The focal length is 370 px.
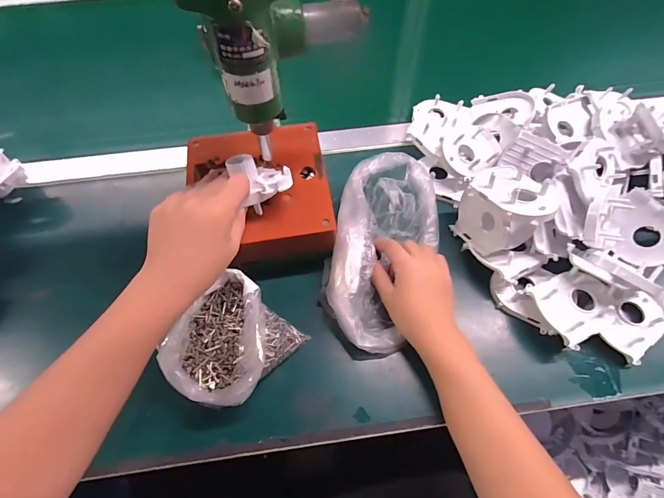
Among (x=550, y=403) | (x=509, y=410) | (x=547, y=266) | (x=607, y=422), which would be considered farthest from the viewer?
(x=607, y=422)

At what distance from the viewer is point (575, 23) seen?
0.89 meters

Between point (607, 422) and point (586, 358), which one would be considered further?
point (607, 422)

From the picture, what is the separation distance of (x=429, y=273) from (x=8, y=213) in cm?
52.8

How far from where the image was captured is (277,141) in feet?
1.42

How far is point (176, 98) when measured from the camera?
2.642 ft

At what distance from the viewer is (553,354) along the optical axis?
0.39 metres

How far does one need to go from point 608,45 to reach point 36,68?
1184 mm

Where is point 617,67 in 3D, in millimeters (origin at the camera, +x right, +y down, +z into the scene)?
(637, -404, 825)

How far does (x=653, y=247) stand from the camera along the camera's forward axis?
0.41m

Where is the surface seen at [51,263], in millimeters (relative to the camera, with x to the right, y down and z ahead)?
(-345, 18, 457)

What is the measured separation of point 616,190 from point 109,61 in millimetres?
879

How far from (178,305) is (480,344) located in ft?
0.98

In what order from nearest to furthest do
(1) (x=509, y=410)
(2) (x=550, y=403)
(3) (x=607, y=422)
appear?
(1) (x=509, y=410)
(2) (x=550, y=403)
(3) (x=607, y=422)

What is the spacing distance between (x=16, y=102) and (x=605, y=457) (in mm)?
1142

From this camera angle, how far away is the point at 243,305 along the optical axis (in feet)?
1.19

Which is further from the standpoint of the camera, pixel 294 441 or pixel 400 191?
pixel 400 191

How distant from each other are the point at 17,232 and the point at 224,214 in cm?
35.4

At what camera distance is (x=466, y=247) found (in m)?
0.42

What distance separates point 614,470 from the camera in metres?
0.61

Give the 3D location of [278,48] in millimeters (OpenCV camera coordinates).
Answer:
(-40, -150, 277)

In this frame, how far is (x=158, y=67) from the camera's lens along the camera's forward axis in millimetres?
785
